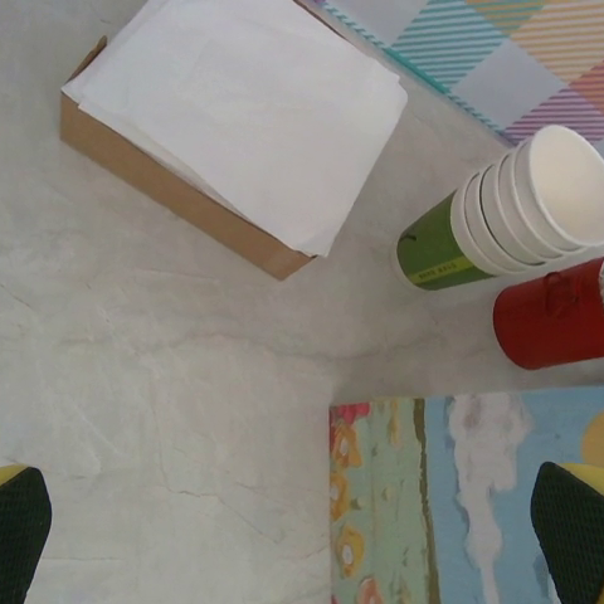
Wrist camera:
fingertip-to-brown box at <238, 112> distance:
32.7 centimetres
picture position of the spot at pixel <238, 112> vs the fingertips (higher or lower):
higher
